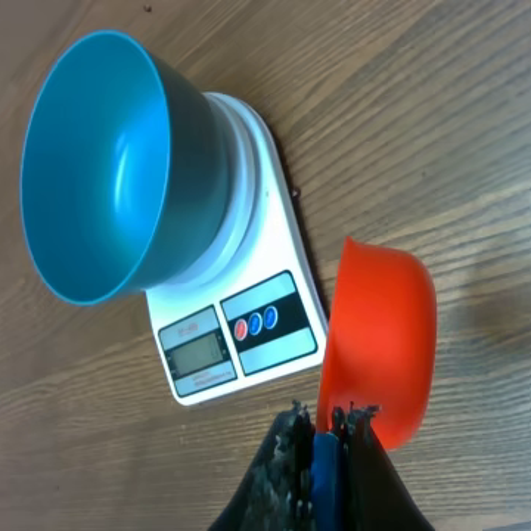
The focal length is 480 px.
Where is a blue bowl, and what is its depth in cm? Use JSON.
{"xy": [123, 171], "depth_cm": 36.6}
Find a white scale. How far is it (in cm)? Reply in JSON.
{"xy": [238, 311], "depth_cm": 33.0}
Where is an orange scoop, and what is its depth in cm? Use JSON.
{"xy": [381, 326], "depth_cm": 13.1}
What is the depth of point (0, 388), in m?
0.565
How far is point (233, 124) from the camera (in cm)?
31.6
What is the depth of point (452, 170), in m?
0.272
